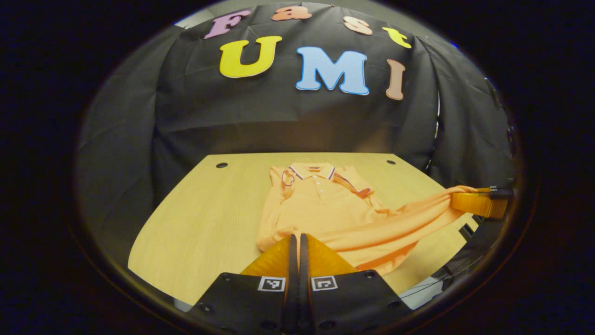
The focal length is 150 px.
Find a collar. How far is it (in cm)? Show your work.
Pixel: (304, 169)
Endpoints: (292, 170), (333, 171)
Span in pixels = √((333 - 292)² + (171 - 170)²) = 41 px
Actual span ≈ 16.7 cm
Distance = focal length × actual span / span in pixels = 150 × 16.7 / 41 = 61.1 cm
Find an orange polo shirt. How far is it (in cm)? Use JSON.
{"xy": [323, 203], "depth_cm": 41.9}
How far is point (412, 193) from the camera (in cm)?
45.4
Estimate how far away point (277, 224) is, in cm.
33.6
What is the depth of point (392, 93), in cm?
64.8
